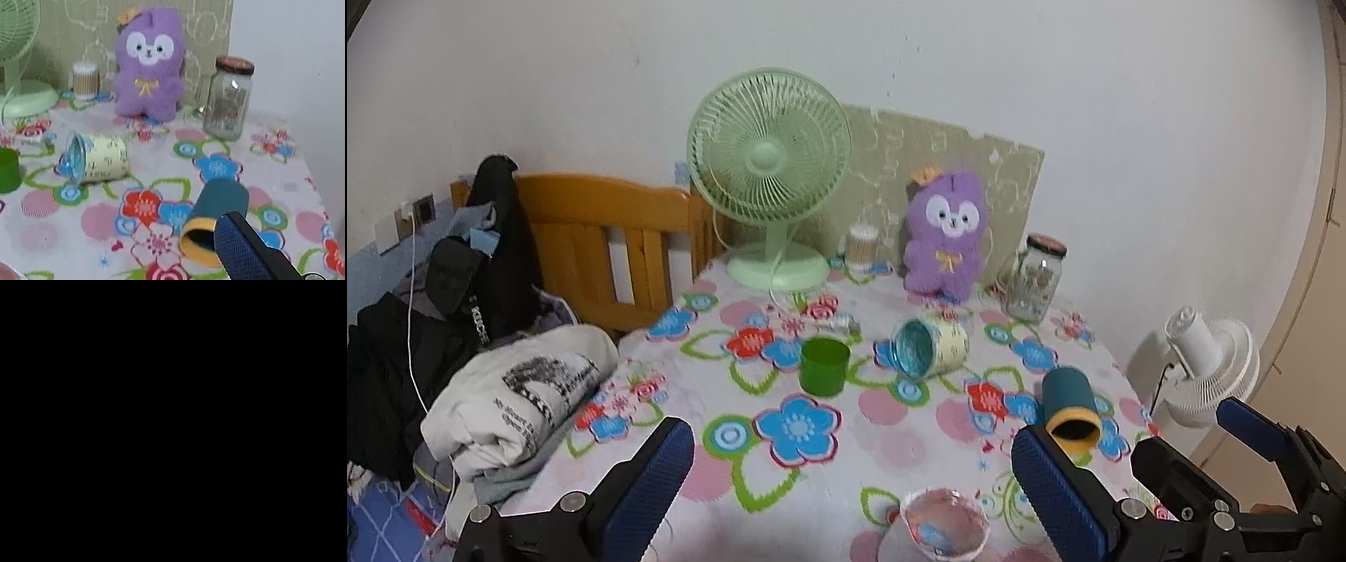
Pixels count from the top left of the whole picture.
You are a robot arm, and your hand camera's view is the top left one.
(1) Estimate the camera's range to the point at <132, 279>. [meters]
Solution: 0.313 meters
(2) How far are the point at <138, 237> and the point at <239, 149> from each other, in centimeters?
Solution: 28.7 centimeters
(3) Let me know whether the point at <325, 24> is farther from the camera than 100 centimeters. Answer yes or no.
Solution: No
